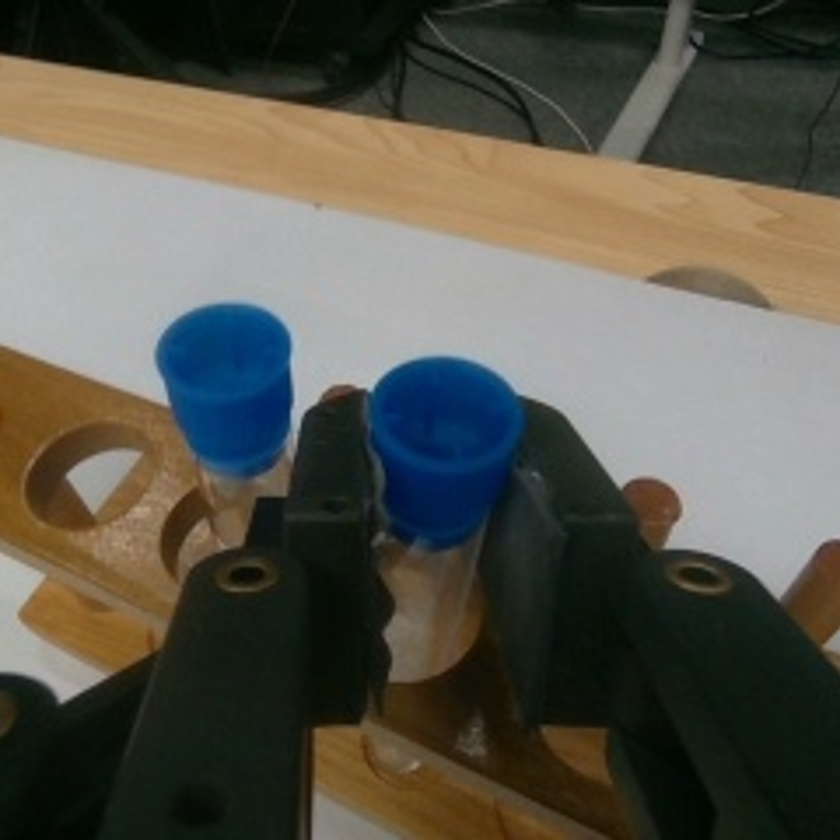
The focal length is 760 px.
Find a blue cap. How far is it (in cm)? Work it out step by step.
Position in the image: (225, 344)
Edge pixels: (225, 306), (225, 474)
Size in pixels = 474 - 306 = 168 px
Actual size ~ 1.9 cm
Depth = focal length * actual size / size in pixels = 760 * 1.9 / 168 = 8.6 cm
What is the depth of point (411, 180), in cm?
35.1
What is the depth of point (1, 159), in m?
0.362
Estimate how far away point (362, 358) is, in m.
0.258
